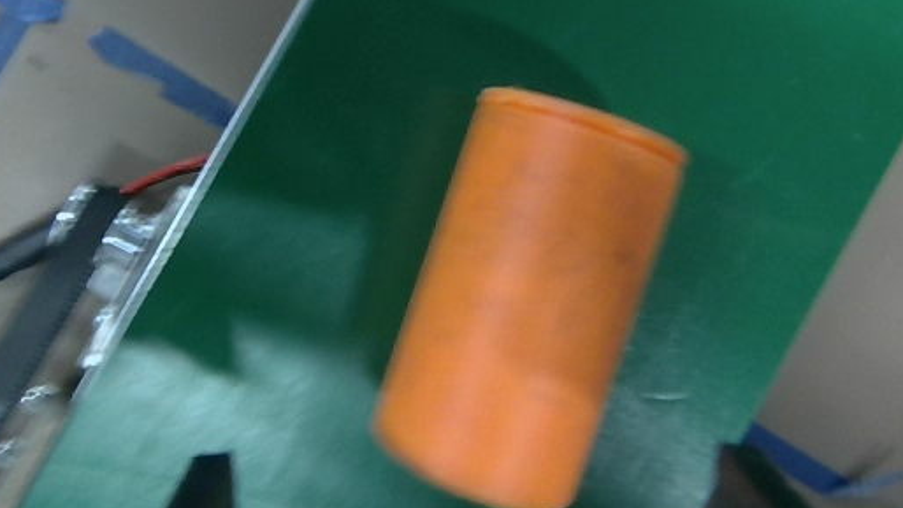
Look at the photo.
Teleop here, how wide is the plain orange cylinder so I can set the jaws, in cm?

4.8

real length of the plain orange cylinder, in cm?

8.4

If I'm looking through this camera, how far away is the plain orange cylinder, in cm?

16.6

